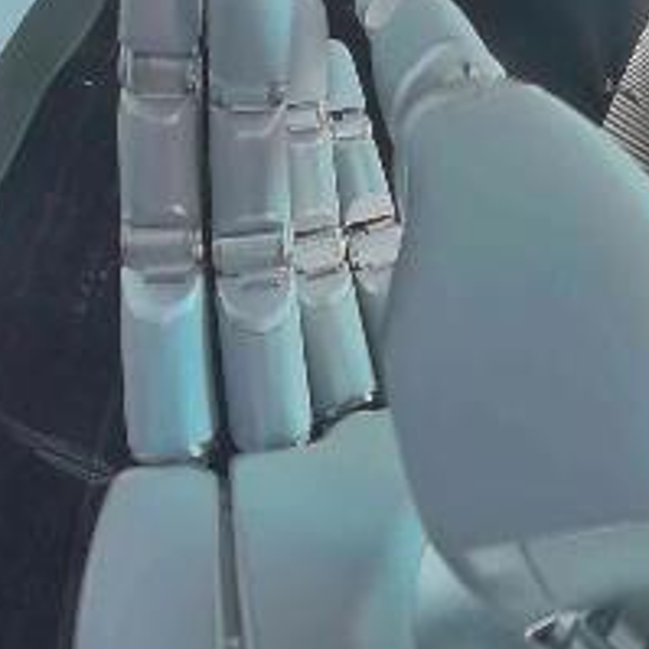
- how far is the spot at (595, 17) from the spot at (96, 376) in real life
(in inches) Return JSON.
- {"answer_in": 56}
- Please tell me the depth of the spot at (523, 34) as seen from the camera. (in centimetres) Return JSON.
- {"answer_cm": 104}
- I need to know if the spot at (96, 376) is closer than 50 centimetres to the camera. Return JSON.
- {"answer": false}
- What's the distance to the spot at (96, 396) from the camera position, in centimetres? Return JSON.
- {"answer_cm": 74}
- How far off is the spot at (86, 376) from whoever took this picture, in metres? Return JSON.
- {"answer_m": 0.73}
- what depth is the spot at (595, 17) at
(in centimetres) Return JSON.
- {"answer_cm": 97}
